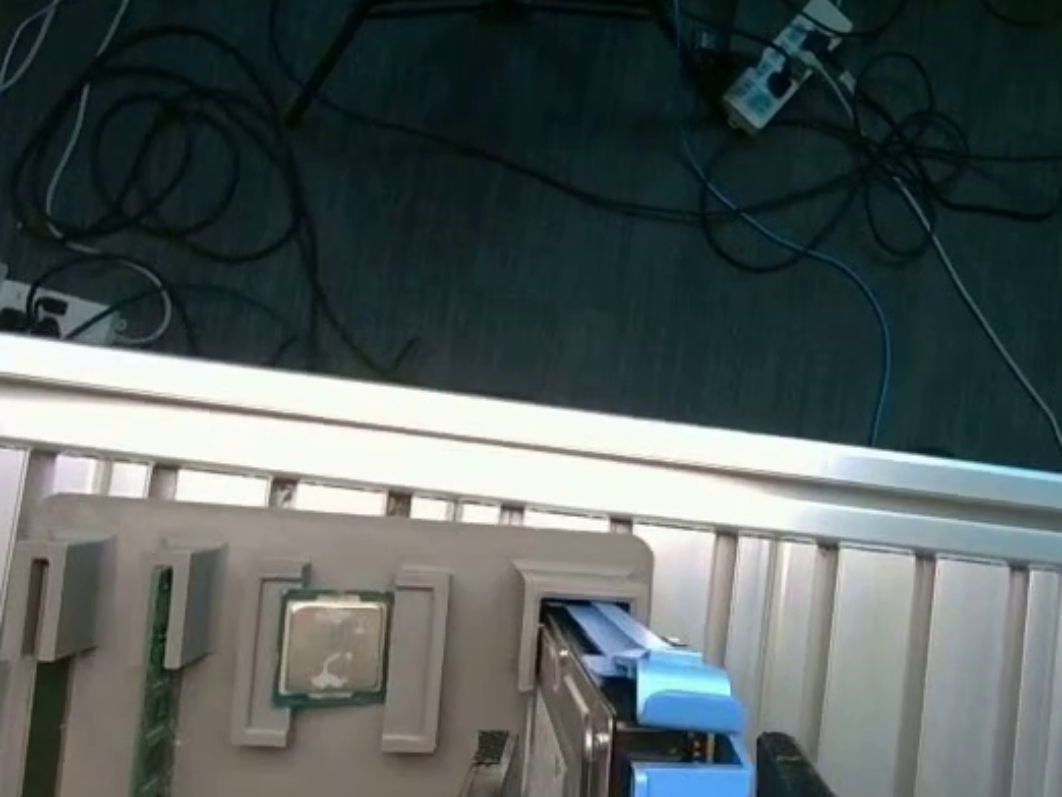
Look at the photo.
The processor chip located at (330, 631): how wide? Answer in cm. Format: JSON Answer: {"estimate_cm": 3}
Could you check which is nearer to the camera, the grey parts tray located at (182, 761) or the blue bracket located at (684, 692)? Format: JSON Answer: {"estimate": "blue bracket"}
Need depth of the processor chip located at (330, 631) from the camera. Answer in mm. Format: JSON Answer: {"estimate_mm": 262}
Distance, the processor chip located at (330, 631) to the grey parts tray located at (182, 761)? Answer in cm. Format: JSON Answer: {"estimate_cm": 6}
